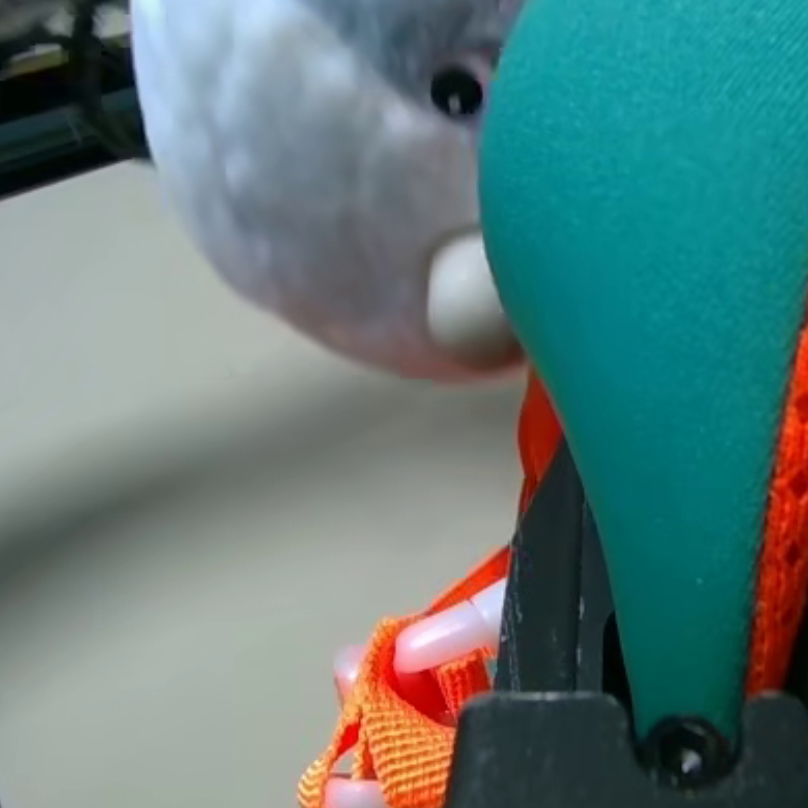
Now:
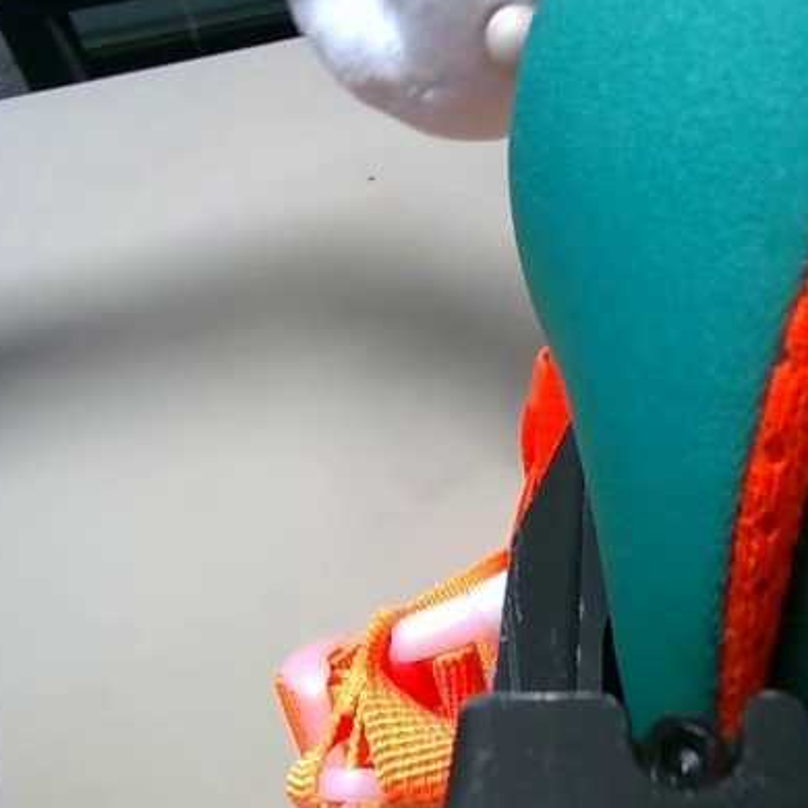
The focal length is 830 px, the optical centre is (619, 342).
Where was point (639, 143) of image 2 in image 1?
moved
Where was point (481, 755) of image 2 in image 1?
on the gripper
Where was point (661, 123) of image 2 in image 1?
moved
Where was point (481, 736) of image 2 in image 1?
on the gripper
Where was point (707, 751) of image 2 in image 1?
on the gripper
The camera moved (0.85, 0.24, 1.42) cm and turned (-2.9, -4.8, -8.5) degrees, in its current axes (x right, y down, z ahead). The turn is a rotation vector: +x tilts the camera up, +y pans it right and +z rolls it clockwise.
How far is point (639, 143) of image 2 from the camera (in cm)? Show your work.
Same point in image 1: it moved, so can't triangulate
Depth ≈ 6.3 cm
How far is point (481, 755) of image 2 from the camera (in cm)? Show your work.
Same point in image 1: it moves with the camera, so can't triangulate
Depth ≈ 6.2 cm
